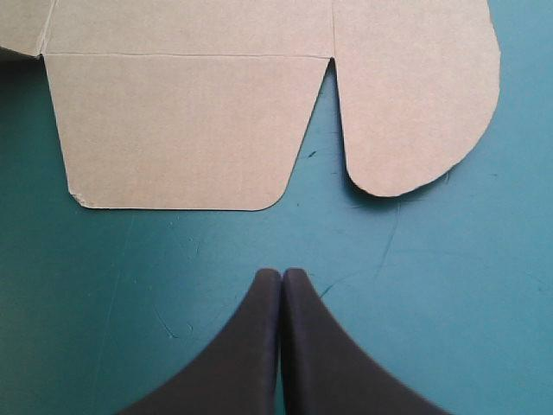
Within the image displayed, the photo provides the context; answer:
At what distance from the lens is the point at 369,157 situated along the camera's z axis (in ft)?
0.757

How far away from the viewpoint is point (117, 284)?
0.221 metres

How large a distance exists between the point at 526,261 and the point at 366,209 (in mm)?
82

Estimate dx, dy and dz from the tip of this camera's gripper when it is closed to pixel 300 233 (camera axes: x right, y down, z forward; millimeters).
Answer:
(12, -8, 101)

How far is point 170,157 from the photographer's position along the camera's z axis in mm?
238

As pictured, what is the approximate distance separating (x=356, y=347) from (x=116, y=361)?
167 millimetres

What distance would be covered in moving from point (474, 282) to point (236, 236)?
0.397ft

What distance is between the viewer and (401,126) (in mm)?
236

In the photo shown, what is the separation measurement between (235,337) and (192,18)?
0.746 feet

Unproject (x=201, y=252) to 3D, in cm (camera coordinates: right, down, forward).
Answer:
(-3.8, 3.4, 22.2)

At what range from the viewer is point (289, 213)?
0.747ft

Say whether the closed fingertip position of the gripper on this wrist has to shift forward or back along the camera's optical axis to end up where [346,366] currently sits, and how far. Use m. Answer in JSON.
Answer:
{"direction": "back", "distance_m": 0.049}

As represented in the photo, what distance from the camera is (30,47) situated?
253 mm

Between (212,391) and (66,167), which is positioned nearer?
(212,391)

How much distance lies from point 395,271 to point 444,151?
70 mm

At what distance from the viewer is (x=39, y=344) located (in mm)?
211

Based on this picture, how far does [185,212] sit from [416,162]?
12.6cm

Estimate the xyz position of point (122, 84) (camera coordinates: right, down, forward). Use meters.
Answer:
(-0.090, -0.061, 0.252)

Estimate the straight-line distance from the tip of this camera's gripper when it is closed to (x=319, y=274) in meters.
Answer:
0.097

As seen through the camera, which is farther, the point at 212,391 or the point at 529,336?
the point at 529,336

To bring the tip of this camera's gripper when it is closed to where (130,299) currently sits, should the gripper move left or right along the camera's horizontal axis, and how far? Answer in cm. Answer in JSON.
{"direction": "left", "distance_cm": 7.5}

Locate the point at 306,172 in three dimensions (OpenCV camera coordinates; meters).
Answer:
(0.017, -0.008, 0.232)

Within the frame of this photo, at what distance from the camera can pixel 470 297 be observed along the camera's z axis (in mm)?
210

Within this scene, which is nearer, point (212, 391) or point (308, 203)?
point (212, 391)

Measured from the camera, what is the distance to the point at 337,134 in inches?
9.33
